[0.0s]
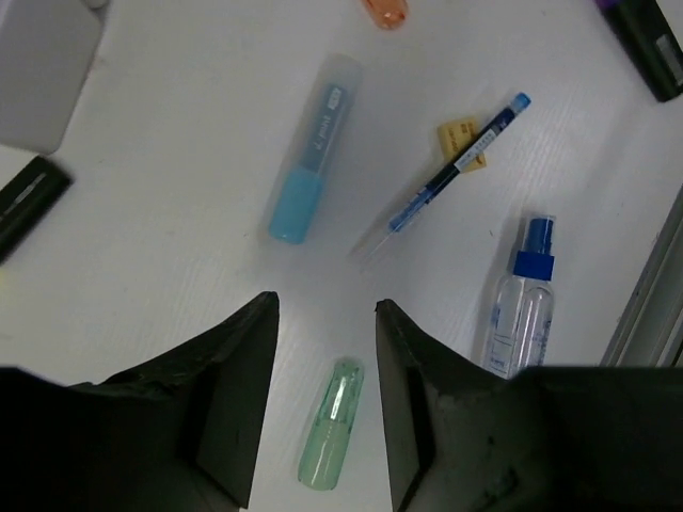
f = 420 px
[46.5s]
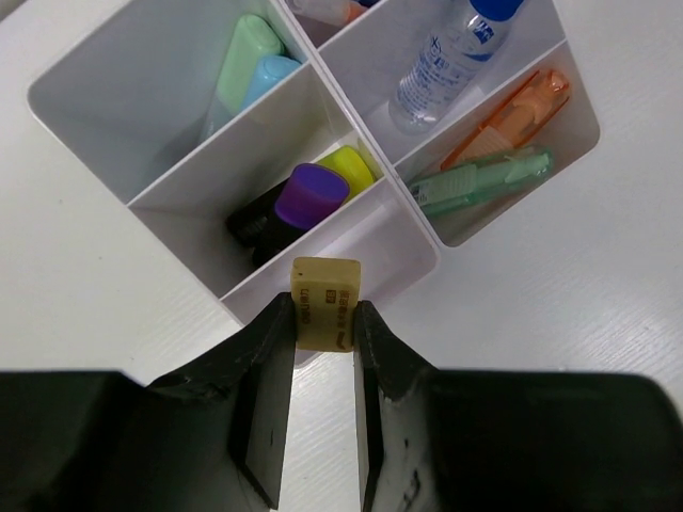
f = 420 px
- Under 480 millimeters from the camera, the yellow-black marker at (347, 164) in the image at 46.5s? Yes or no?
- yes
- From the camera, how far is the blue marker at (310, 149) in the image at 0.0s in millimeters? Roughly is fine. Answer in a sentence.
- Relative to the camera, the blue marker at (310, 149) in the image at 0.0s sits at a depth of 253 millimeters.
